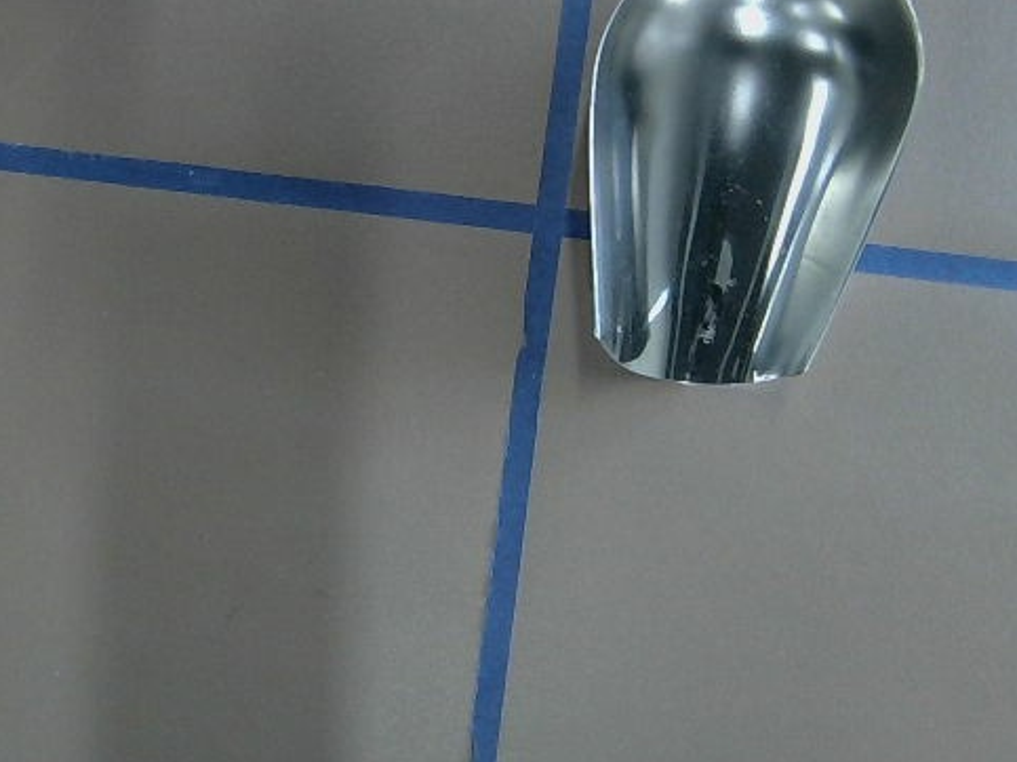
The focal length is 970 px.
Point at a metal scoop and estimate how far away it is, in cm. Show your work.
Pixel: (752, 158)
Opposite edges: (607, 28), (911, 114)
Apparent size = sqrt((911 - 607)**2 + (114 - 28)**2) = 316 px
Actual size ~ 9.4 cm
Depth = focal length * actual size / apparent size = 970 * 9.4 / 316 = 28.9 cm
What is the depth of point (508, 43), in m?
0.335
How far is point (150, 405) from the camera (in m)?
0.340
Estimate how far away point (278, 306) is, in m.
0.338
